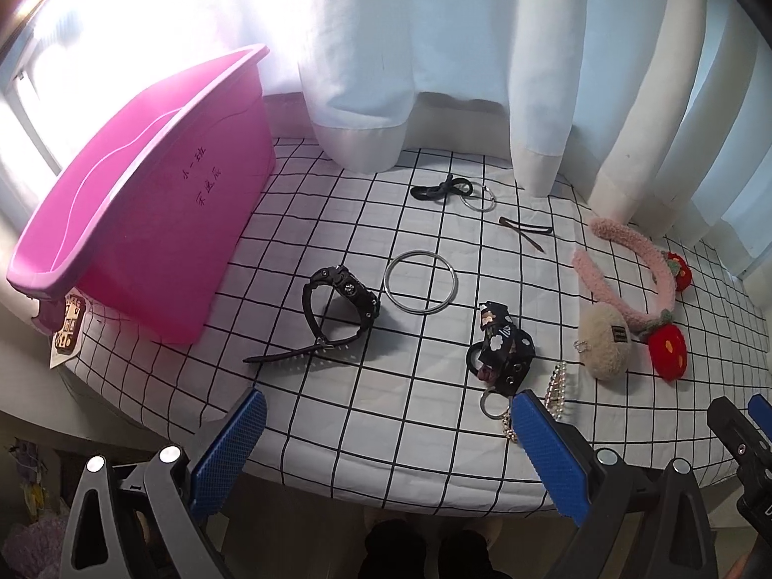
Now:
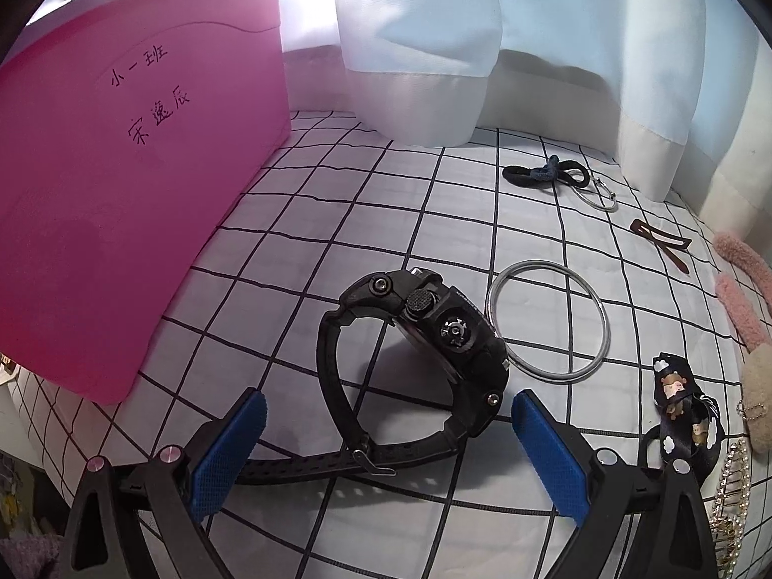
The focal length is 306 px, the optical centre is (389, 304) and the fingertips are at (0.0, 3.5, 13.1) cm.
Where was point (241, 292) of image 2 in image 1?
[260, 276]
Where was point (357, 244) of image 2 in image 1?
[320, 246]
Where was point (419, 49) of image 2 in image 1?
[355, 112]
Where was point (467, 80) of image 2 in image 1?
[388, 129]
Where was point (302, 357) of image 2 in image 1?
[296, 305]
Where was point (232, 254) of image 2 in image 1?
[252, 254]
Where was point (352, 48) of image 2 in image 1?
[313, 109]
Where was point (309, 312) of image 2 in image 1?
[298, 283]
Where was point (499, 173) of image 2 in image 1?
[409, 192]
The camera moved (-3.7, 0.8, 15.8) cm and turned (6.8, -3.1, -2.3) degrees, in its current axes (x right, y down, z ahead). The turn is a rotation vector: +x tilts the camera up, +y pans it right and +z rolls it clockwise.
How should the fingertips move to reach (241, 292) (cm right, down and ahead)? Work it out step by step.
Match in image 1: (260, 276)
Lens distortion: small
With the camera's turn undone = (260, 276) rotated by (-6.8, 3.1, 2.3) degrees = (280, 308)
Parallax in x = 280 - 241 = 39 px
Pixels from centre = 280 - 389 = -109 px
Depth = (focal length * move right - pixels from centre * move ahead) / parallax = (306 * (-3.7) - (-109) * 15.8) / 39 = (-1132.2 - (-1722.2)) / 39 = 590 / 39 = 15.1 cm
Right of the camera: about -8.0 cm
Down from the camera: about -0.6 cm
From the fingertips = (right, down, depth) - fingertips = (-8.0, -0.6, 15.1) - (0.0, 3.5, 13.1) = (-8.0, -4.1, 2.0) cm
Between the fingers? no
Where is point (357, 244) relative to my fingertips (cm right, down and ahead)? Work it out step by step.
Match in image 1: (320, 246)
Lens distortion: small
With the camera's turn undone = (320, 246) rotated by (-6.8, 3.1, 2.3) degrees = (340, 281)
Parallax in y = 281 - 244 = 37 px
Pixels from centre = 281 - 304 = -23 px
Depth = (focal length * move down - pixels from centre * move ahead) / parallax = (306 * 0.8 - (-23) * 15.8) / 37 = (244.8 - (-363.4)) / 37 = 608.2 / 37 = 16.4 cm
Right of the camera = (x - centre x) * depth / focal length = (357 - 389) * 16.4 / 306 = -1.7 cm
Down from the camera = (y - centre y) * depth / focal length = (244 - 304) * 16.4 / 306 = -3.2 cm
From the fingertips = (right, down, depth) - fingertips = (-1.7, -3.2, 16.4) - (0.0, 3.5, 13.1) = (-1.7, -6.7, 3.3) cm
Between the fingers? no
